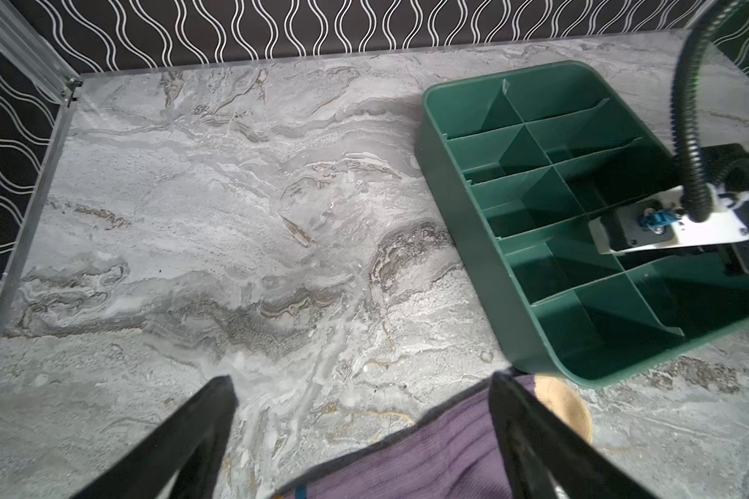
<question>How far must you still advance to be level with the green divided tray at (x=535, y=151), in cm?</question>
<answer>around 26.3 centimetres</answer>
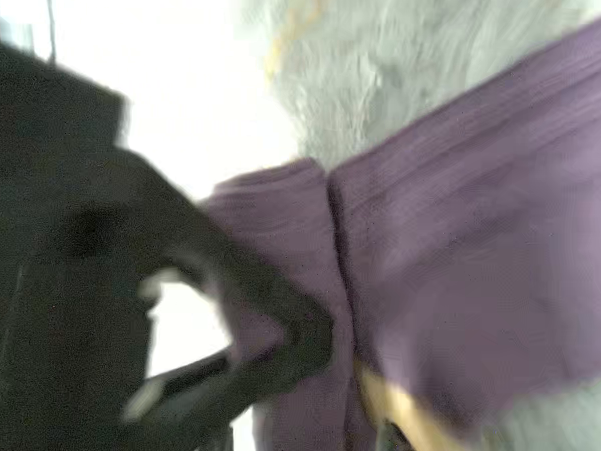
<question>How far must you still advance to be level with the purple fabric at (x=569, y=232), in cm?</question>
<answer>around 3.2 centimetres</answer>
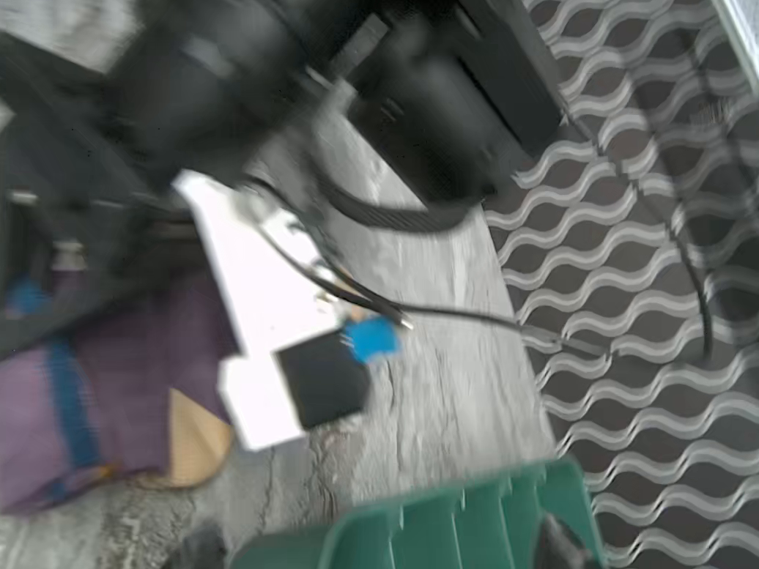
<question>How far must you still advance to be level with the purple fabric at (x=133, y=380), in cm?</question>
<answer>around 12.2 centimetres</answer>
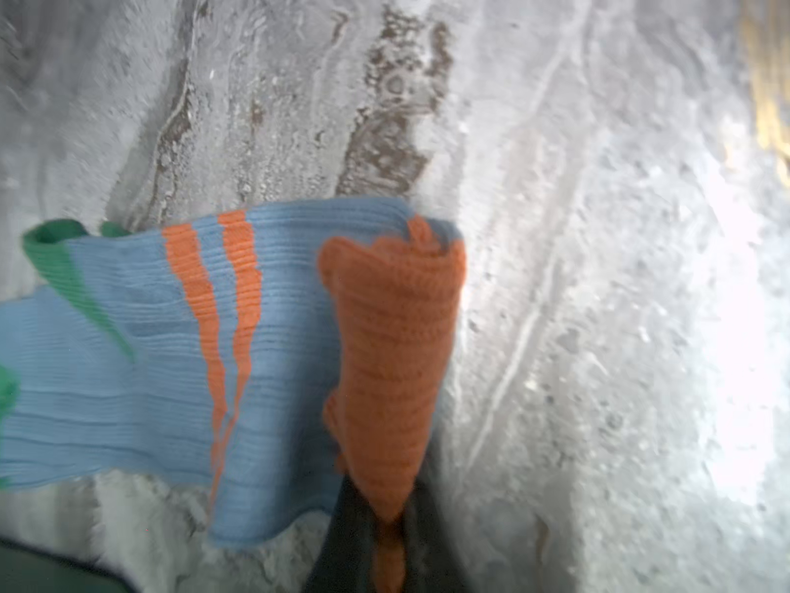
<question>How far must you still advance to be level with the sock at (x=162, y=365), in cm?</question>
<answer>around 4.6 centimetres</answer>
